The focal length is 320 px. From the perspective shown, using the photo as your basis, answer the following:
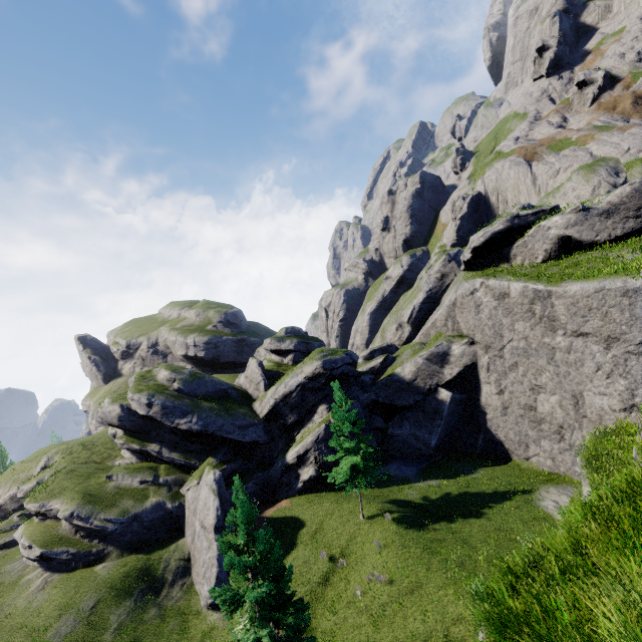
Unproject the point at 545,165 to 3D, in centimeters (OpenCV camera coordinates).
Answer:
(3422, -2381, 4900)

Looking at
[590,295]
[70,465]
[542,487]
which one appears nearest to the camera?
[590,295]

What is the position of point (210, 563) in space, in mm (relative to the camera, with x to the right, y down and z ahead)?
(-8120, 17747, 23516)

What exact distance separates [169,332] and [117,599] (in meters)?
44.9

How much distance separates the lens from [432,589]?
1770 centimetres

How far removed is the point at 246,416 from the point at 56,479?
19323 millimetres

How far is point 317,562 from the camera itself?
22.8 meters

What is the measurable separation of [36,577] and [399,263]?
218ft

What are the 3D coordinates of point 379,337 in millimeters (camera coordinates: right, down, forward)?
(8729, 2462, 47750)

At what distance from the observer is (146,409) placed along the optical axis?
106 ft

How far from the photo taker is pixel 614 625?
5445 millimetres

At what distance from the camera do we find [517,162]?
2061 inches

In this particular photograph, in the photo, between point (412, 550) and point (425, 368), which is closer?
point (412, 550)

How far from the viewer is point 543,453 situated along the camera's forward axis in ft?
90.8

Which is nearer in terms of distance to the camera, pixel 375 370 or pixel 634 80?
pixel 375 370

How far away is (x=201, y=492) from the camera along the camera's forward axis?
27.2 m

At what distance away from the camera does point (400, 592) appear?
716 inches

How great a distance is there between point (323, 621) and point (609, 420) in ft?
74.9

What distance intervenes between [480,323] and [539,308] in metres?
6.16

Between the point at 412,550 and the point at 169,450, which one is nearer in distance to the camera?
the point at 412,550

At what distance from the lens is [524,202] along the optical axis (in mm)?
50406

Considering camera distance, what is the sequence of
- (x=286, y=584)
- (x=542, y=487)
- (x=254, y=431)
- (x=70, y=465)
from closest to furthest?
1. (x=286, y=584)
2. (x=542, y=487)
3. (x=254, y=431)
4. (x=70, y=465)

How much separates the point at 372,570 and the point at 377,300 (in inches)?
2029
